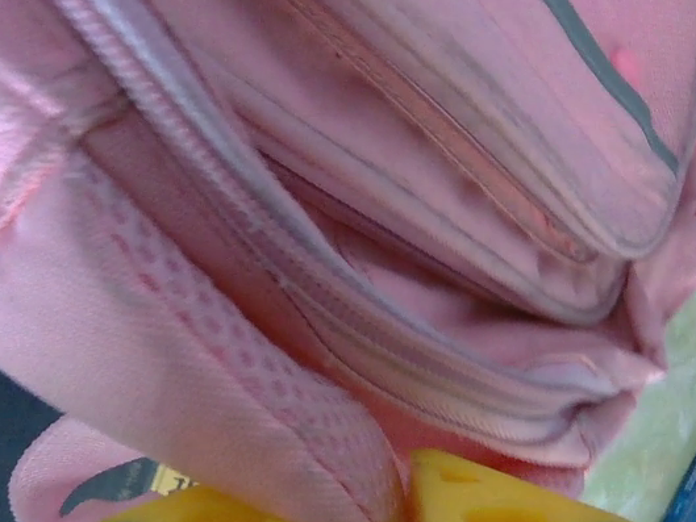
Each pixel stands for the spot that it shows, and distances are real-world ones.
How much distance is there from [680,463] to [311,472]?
41.8 centimetres

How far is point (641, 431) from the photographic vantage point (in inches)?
13.66

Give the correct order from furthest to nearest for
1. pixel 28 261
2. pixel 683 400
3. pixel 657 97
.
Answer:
pixel 683 400 → pixel 657 97 → pixel 28 261

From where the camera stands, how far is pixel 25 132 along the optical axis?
0.216ft

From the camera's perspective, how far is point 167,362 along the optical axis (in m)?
0.065

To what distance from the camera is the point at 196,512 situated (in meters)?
0.069

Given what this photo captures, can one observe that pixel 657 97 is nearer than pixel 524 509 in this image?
No

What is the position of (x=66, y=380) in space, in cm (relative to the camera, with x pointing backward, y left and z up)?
(-6.6, 3.6, -1.5)

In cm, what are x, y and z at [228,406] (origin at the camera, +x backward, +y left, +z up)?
(-6.6, 1.5, -1.9)

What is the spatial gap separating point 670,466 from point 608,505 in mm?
65

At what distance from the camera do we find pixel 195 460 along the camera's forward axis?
6.8 cm

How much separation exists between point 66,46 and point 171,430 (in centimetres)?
5.3

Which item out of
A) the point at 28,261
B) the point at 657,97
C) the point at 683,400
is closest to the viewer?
the point at 28,261

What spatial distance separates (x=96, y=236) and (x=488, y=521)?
63mm

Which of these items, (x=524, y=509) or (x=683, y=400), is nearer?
(x=524, y=509)

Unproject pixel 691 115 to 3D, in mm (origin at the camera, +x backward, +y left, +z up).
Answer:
(-202, -136, 58)

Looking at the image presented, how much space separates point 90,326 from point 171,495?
2.6 cm

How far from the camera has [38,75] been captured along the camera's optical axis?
68 millimetres

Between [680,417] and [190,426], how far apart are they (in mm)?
407

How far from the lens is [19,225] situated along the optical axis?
2.51 inches

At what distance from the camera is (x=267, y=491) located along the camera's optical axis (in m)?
0.066

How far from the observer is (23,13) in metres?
0.068
